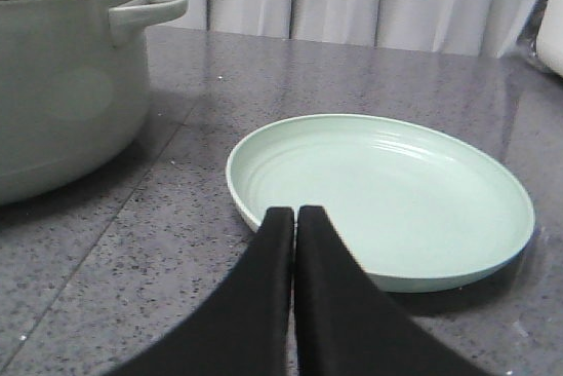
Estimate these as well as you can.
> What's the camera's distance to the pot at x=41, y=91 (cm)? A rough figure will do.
Approximately 29 cm.
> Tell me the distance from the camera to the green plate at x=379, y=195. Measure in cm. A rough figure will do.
Approximately 36 cm.
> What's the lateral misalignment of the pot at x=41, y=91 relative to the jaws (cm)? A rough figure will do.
Left by 14 cm.
